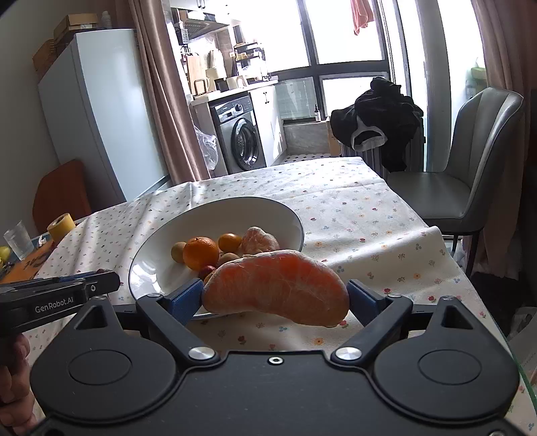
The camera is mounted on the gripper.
[request] To blur out the part of the white bowl at (153, 271) for privacy, which half of the image should I blur, right or left?
[reply] left
[request] Should someone behind the camera, looking the same way, grab the white bowl at (153, 271) with their left or right hand if they want to reach across their body?
[reply] right
